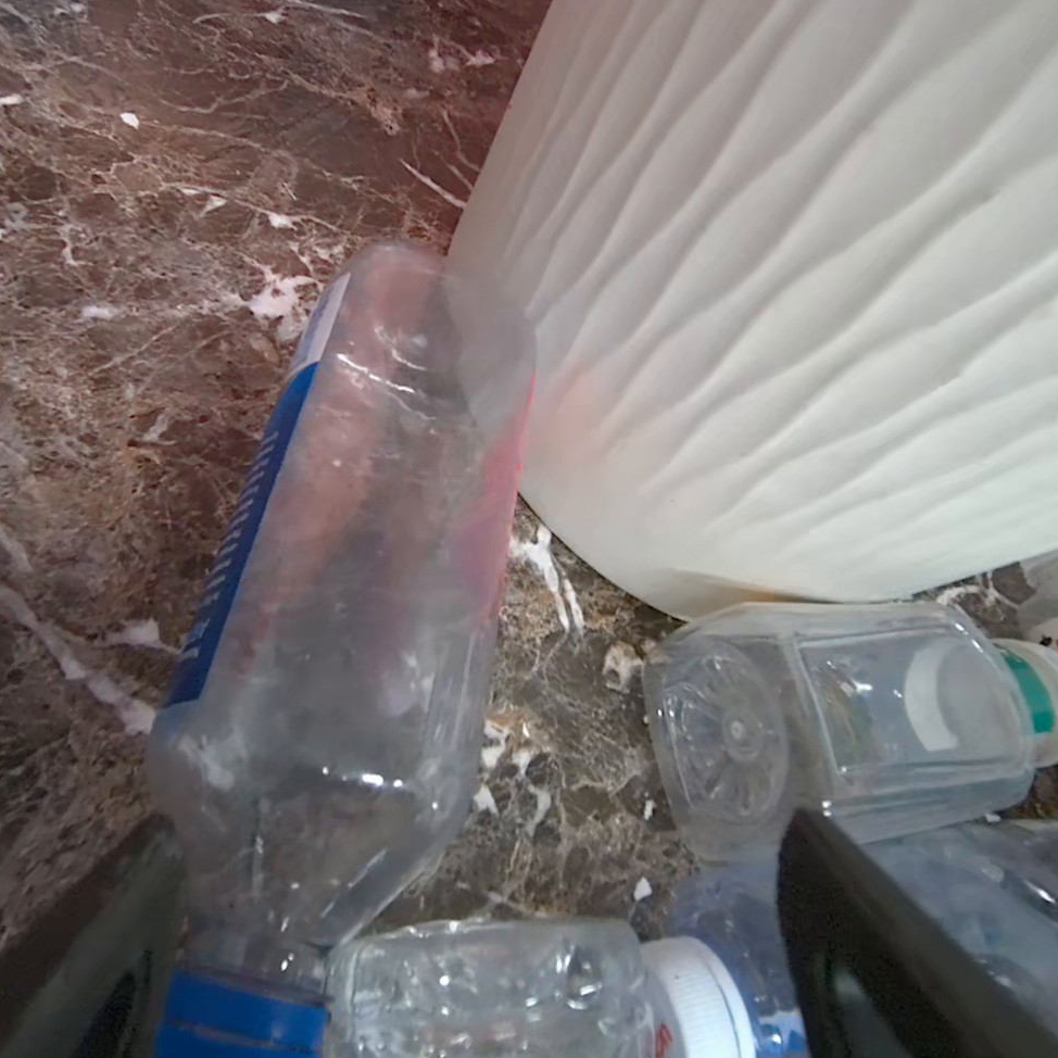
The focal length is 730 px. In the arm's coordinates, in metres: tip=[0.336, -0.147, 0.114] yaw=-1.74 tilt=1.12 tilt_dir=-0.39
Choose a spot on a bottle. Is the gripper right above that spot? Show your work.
Bottle: at (318, 723)
Going straight down, the gripper lands at: (347, 892)
Gap right in the image ≈ -0.010 m
Gap up in the image ≈ 0.026 m
Image right, in the arm's axes = (cos(yaw), sin(yaw)) = (cos(-1.74), sin(-1.74)) = (-0.168, -0.986)
Image up, in the arm's axes = (-sin(yaw), cos(yaw)) = (0.986, -0.168)
Move = gap right × image right + gap up × image up = -0.010 × (-0.168, -0.986) + 0.026 × (0.986, -0.168) = (0.027, 0.005) m
Goal = tip + move = (0.336, -0.147) + (0.027, 0.005) = (0.363, -0.142) m
Distance to move = √(0.027² + 0.005²) = 0.027 m
Lined up (within 0.02 m)? 0.027 ≥ 0.02, so no
